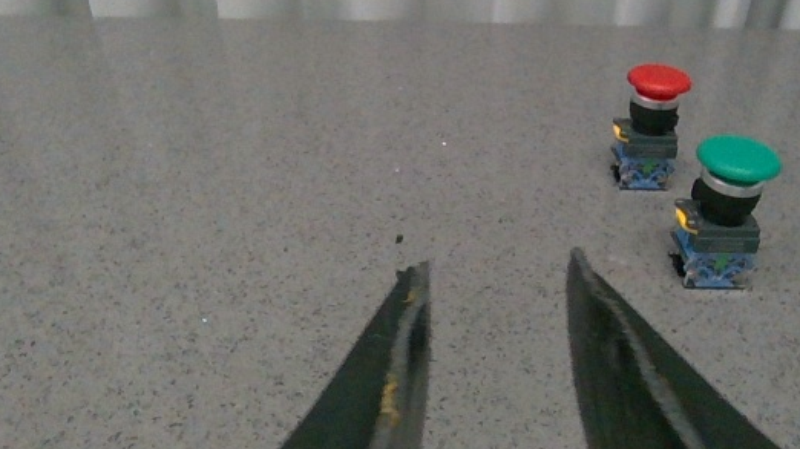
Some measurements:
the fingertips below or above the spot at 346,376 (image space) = above
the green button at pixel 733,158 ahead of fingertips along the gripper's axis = 6.9 inches
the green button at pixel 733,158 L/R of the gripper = right
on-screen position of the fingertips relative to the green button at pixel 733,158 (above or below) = below
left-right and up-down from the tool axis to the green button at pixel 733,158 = right: 5.4 inches and down: 3.2 inches
